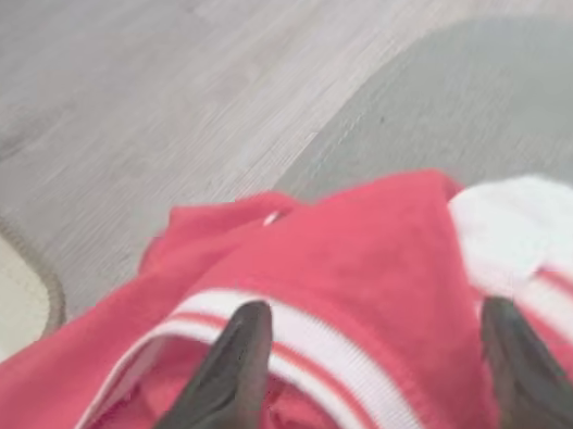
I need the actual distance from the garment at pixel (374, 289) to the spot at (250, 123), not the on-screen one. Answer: Around 67.3 cm.
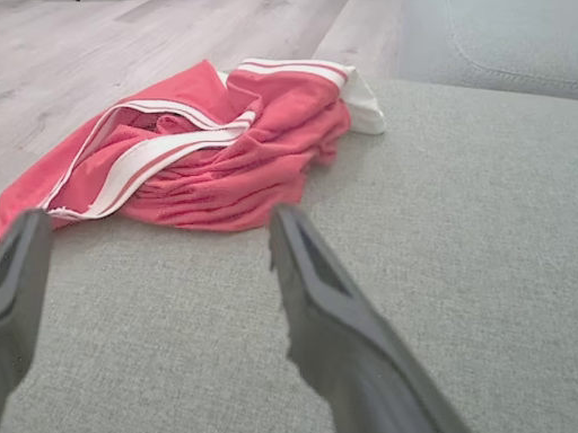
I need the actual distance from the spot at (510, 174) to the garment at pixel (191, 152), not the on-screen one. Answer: Around 21.4 cm.
